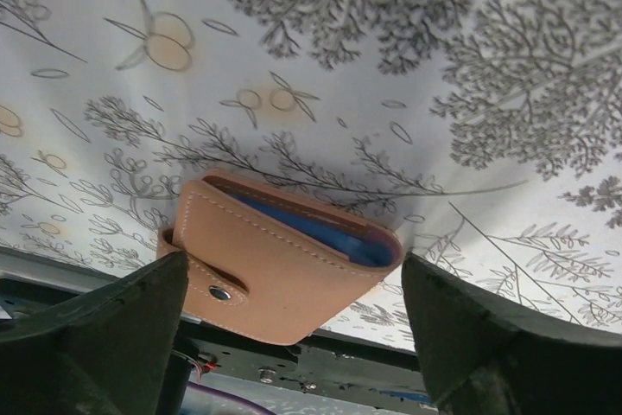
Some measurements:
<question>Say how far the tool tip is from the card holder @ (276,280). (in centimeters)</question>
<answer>I'd put it at 1.2 cm.</answer>
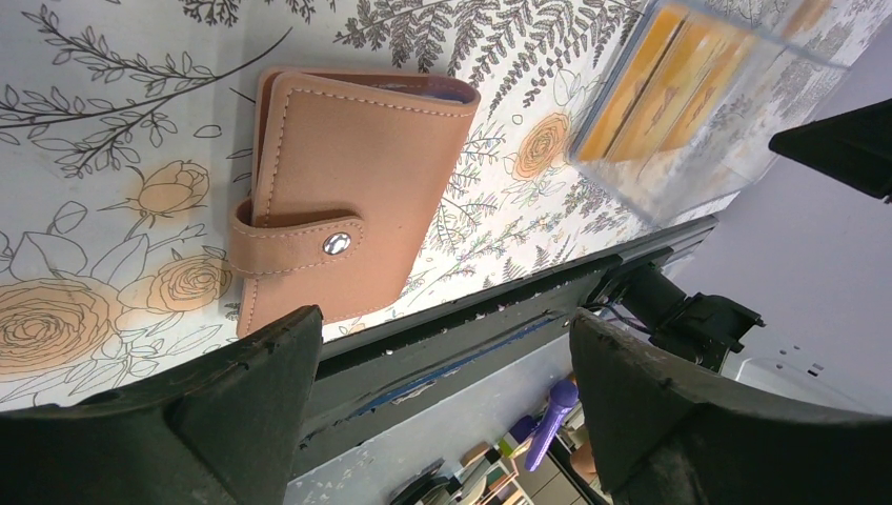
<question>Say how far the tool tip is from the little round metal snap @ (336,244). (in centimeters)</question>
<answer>I'd put it at 4.3 cm.</answer>
